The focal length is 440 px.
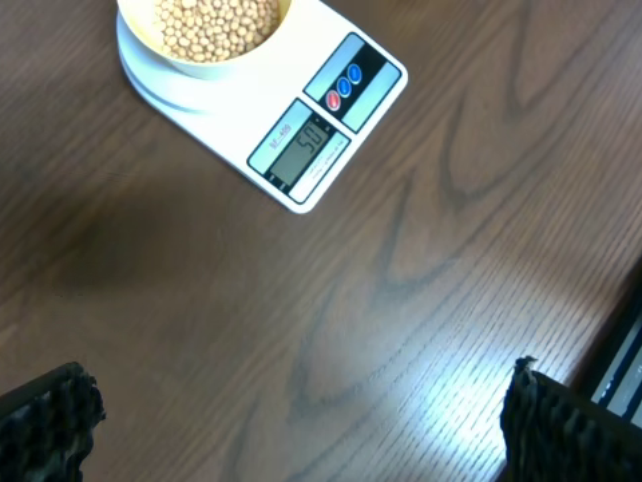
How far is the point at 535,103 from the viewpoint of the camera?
38.3cm

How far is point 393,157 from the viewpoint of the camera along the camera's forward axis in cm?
36.6

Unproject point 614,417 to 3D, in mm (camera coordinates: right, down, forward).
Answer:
(49, 30, 74)

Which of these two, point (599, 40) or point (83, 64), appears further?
point (599, 40)

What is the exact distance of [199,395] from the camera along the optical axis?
1.078 ft

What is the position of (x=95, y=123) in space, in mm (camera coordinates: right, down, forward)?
(-186, -97, 351)

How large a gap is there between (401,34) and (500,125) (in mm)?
117

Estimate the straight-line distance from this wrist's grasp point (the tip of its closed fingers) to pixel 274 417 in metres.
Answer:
0.259

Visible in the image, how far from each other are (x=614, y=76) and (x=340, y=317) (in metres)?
0.325

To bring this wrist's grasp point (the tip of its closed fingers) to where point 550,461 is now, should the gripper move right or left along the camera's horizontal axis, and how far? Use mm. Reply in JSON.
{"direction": "right", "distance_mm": 49}

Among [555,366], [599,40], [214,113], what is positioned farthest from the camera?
[599,40]

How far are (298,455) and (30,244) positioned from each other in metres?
0.267

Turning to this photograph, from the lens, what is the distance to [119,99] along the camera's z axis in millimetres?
355

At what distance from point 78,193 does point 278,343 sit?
0.201 m

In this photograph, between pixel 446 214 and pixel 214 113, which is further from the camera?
pixel 446 214

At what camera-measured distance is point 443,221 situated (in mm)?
362

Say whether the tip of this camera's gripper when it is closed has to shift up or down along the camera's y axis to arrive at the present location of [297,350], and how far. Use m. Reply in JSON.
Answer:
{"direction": "down", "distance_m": 0.051}

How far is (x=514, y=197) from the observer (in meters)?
0.370

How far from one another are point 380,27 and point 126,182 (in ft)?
0.835

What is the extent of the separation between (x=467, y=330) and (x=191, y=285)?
0.729 feet

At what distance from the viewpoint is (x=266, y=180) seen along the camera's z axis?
0.336m

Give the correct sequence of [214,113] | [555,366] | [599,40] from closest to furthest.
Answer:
[214,113]
[555,366]
[599,40]

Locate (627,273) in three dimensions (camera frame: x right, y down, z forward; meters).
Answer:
(0.256, 0.027, 0.369)

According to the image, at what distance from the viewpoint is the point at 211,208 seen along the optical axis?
0.348m

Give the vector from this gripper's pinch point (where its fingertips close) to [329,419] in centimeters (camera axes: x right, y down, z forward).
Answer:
(1.1, 10.4, 23.9)

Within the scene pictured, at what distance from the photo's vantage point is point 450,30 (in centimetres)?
38.7
